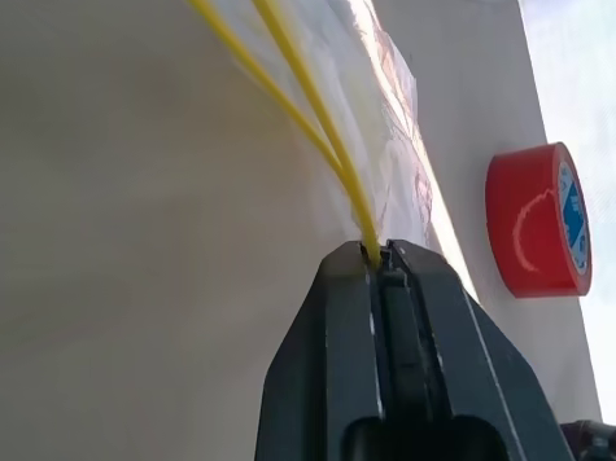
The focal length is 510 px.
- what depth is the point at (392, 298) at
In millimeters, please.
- The scene depth at the point at (392, 298) is 75 millimeters.
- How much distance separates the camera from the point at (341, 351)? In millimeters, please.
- The distance from the camera to the point at (341, 351) comes out to 65 millimeters.
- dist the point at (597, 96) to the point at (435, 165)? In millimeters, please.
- In the real scene, the point at (597, 96) and the point at (435, 165) are separated by 569 millimeters, point to point.
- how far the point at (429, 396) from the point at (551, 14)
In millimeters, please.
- Going straight from the point at (429, 396) to the point at (551, 14) covers 836 millimeters.
